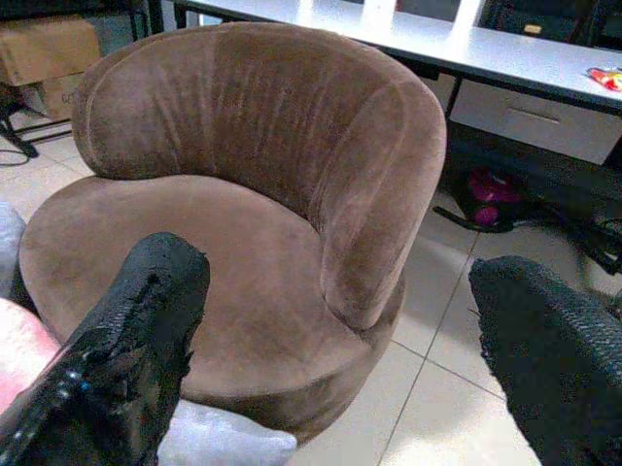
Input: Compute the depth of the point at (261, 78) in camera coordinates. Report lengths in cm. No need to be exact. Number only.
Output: 88
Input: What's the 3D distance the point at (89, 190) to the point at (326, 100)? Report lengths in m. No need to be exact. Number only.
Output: 0.56
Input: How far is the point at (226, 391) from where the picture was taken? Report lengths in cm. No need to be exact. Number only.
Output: 57
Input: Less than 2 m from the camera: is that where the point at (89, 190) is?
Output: yes
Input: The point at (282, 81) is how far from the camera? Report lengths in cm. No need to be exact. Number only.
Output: 86
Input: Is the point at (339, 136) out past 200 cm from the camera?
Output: no
